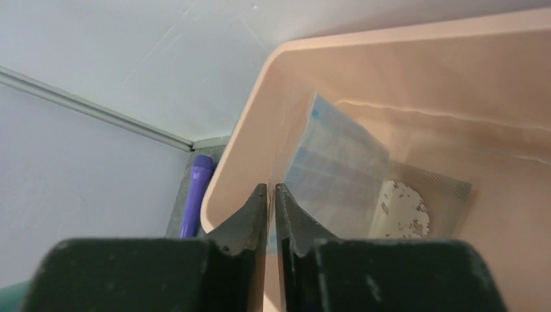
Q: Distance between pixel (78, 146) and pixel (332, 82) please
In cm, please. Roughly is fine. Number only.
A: 66
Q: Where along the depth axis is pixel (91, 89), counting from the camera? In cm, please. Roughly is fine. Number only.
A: 59
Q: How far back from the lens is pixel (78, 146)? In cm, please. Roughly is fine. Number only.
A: 68
